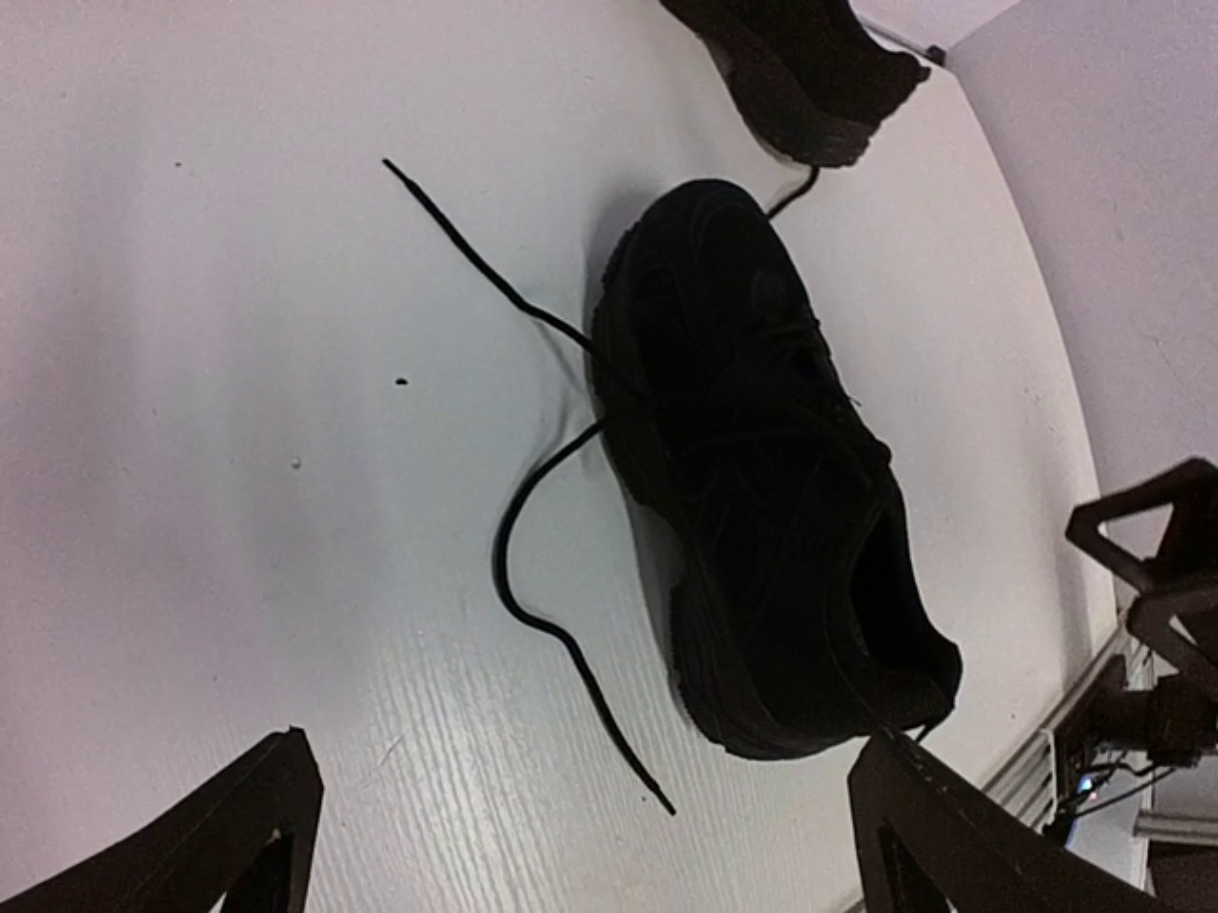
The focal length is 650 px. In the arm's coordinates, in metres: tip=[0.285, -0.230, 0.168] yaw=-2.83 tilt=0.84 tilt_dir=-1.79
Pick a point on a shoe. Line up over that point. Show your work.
Shoe: at (809, 647)
Spot straight below the gripper: (386, 671)
Offset right in the image ≈ 0.152 m
Offset up in the image ≈ 0.008 m
Image right, in the arm's axes = (cos(yaw), sin(yaw)) = (cos(-2.83), sin(-2.83)) = (-0.952, -0.307)
Image up, in the arm's axes = (-sin(yaw), cos(yaw)) = (0.307, -0.952)
Move = offset right × image right + offset up × image up = 0.152 × (-0.952, -0.307) + 0.008 × (0.307, -0.952) = (-0.142, -0.054) m
New position = tip + move = (0.285, -0.230) + (-0.142, -0.054) = (0.143, -0.284) m
Length of the move = √((-0.142)² + (-0.054)²) = 0.152 m
Lined up before the move (within 0.02 m)? 0.152 ≥ 0.02, so no
